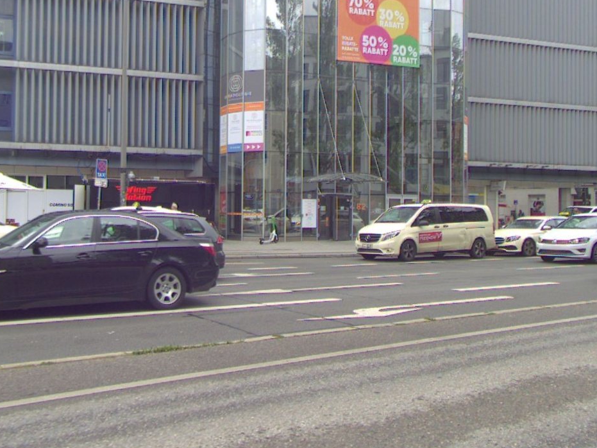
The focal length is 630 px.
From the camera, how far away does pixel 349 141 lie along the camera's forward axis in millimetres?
32279

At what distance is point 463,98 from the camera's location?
36.2 m

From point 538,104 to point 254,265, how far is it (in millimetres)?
35105

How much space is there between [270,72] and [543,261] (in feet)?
52.1

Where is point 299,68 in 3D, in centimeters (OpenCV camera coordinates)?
(0, -721, 3076)

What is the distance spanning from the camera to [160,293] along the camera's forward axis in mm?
9978

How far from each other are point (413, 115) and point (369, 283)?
22925 mm

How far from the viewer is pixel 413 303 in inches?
381

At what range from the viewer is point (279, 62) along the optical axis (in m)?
30.3

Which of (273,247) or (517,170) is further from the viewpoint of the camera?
(517,170)

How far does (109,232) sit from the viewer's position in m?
9.15

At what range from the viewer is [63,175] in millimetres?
32914

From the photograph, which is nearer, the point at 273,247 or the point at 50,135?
the point at 273,247

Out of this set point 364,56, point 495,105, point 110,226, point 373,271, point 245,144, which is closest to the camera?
point 110,226

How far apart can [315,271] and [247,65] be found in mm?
17938

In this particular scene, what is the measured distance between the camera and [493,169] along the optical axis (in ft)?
147

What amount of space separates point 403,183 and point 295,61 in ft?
30.3

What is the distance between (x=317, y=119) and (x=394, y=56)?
5.38 metres

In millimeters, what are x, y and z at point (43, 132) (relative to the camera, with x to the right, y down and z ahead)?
(-12916, -4428, 30385)

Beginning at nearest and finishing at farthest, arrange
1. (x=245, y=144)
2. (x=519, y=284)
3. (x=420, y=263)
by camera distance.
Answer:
1. (x=519, y=284)
2. (x=420, y=263)
3. (x=245, y=144)

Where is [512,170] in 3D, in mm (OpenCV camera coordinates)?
(14136, -3544, 45474)

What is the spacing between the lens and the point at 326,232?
31.9 meters

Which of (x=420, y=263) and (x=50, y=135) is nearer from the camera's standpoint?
(x=420, y=263)
